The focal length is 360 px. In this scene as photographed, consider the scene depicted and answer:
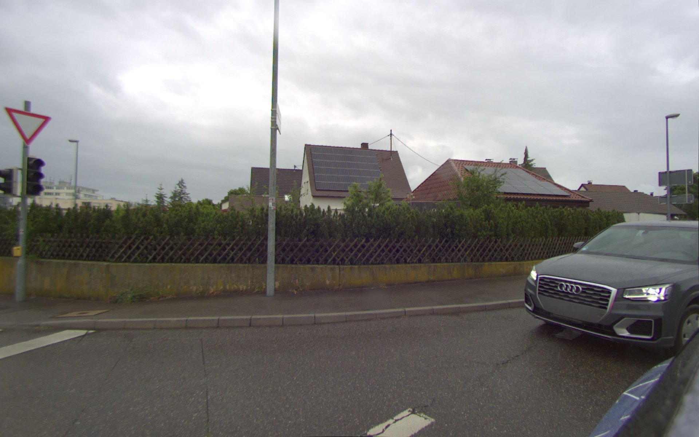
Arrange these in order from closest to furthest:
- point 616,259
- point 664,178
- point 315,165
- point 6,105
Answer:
point 616,259 → point 6,105 → point 664,178 → point 315,165

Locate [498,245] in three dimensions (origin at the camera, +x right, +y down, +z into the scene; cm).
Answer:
(391, 77, 917)

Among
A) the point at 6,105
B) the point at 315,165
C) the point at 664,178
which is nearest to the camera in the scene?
the point at 6,105

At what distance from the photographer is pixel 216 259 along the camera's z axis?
8.09 metres

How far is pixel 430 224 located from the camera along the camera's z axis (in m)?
8.74

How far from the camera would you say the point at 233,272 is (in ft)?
25.4

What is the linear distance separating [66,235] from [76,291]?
1.36m

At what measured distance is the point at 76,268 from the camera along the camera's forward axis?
26.4 feet

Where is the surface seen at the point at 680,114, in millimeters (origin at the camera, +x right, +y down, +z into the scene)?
(20750, -5953, 22321)

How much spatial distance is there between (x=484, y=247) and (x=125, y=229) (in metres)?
8.53

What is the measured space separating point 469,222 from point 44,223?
10328mm

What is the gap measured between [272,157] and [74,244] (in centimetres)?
521

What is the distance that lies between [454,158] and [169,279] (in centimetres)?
1849

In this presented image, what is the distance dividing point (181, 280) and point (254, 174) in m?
46.0

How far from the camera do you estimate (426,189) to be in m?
23.1

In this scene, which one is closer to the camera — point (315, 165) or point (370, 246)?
point (370, 246)

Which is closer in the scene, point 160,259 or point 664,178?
point 160,259

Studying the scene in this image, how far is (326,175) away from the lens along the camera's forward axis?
104ft

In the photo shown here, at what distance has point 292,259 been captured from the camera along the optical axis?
8155mm

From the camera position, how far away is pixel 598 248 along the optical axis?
5551 mm

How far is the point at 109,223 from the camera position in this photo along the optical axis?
330 inches

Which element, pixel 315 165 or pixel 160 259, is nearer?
pixel 160 259

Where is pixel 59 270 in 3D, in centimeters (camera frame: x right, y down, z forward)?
(-650, 123, 824)
